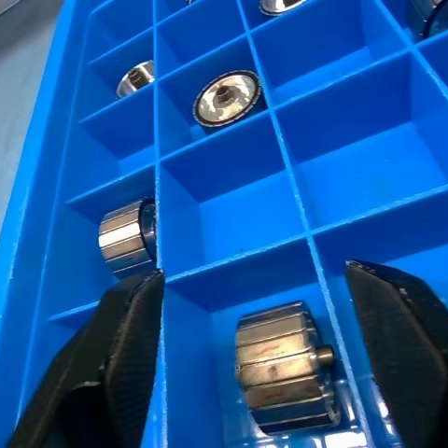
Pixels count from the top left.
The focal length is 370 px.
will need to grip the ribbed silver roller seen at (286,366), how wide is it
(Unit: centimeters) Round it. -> 3 centimeters
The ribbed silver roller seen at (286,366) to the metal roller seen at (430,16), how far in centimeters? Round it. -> 14 centimeters
